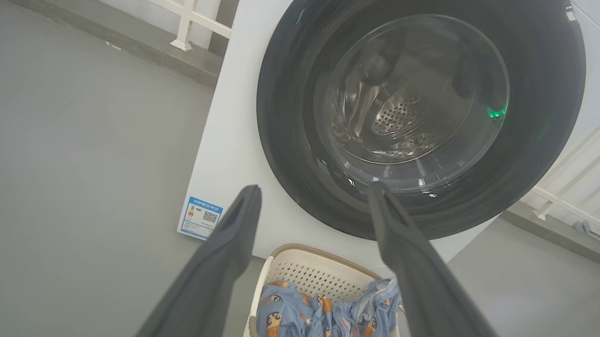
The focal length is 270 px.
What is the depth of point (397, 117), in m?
0.476
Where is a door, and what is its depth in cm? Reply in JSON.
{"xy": [544, 115], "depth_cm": 39.0}
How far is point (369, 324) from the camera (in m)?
0.500
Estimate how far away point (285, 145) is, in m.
0.427
